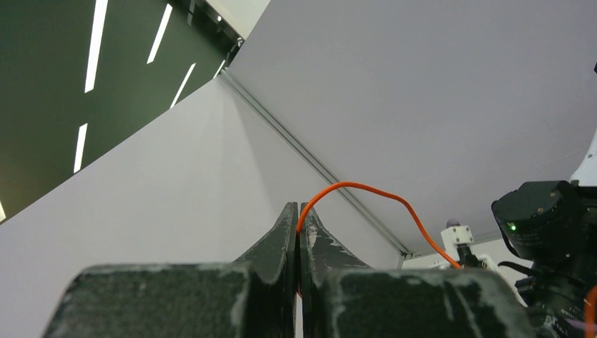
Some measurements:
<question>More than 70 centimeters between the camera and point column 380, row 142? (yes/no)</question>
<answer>yes</answer>
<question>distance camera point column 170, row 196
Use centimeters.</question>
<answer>76.2 centimeters</answer>
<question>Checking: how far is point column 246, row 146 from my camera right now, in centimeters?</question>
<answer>96.7 centimeters</answer>
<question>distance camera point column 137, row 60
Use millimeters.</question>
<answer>2565 millimeters</answer>
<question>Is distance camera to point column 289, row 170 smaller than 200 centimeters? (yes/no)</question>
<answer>yes</answer>
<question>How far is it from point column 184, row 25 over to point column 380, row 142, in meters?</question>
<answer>2.540 meters</answer>
